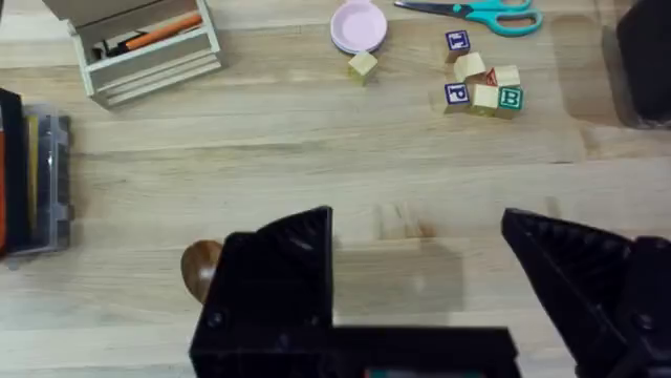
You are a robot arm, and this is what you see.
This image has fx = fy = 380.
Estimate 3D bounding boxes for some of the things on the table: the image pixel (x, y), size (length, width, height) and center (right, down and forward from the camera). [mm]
1. clear plastic case: [51, 230]; [208, 67, 31]; [-386, -17, 510] mm

